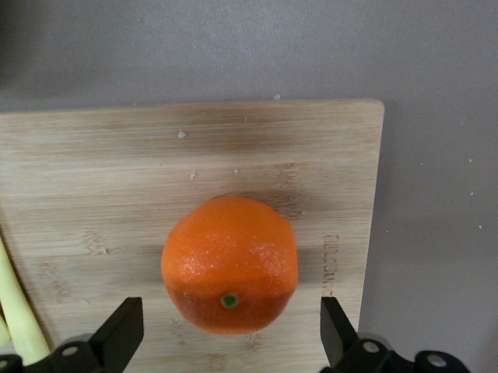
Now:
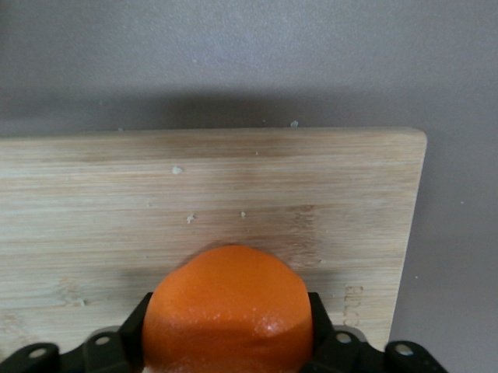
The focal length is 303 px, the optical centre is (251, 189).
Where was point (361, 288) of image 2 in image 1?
[337, 237]
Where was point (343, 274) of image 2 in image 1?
[321, 224]
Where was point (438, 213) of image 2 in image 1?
[401, 173]
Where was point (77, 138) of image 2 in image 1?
[101, 110]
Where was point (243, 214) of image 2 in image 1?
[236, 171]
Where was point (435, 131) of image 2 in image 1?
[394, 102]
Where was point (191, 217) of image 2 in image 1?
[194, 175]
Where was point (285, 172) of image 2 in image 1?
[270, 136]
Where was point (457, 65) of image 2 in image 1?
[408, 46]
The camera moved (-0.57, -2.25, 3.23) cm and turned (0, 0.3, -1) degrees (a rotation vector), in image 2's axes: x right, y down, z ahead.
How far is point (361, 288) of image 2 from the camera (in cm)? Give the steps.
Match in image 1: (337, 237)
Lens distortion: small
Corrected for the turn = (337, 237) rotated by (0, -0.3, 1) degrees = (334, 238)
Disparity in y = 238 - 288 = -50 px
Pixels from centre = 238 - 189 = 49 px
Depth = (focal length * move down - pixels from centre * move ahead) / disparity = (303 * (-2.25) - 49 * 3.23) / (-50) = (-681.75 - 158.27) / (-50) = -840.02 / (-50) = 16.8 cm
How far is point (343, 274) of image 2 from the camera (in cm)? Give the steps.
Match in image 1: (321, 224)
Lens distortion: small
Corrected for the turn = (321, 224) rotated by (0, -0.3, 1) degrees = (319, 225)
Disparity in y = 225 - 274 = -49 px
Pixels from centre = 225 - 189 = 36 px
Depth = (focal length * move down - pixels from centre * move ahead) / disparity = (303 * (-2.25) - 36 * 3.23) / (-49) = (-681.75 - 116.28) / (-49) = -798.03 / (-49) = 16.3 cm
